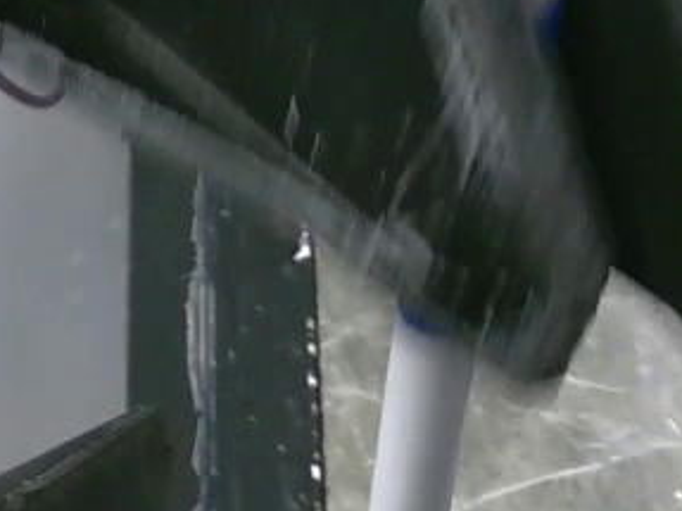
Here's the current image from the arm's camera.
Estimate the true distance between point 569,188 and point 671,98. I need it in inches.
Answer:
0.5
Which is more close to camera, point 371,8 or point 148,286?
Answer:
point 371,8
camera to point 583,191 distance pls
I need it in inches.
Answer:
2.6
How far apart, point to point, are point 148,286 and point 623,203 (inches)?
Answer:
16.6
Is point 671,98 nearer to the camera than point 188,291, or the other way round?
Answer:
point 671,98
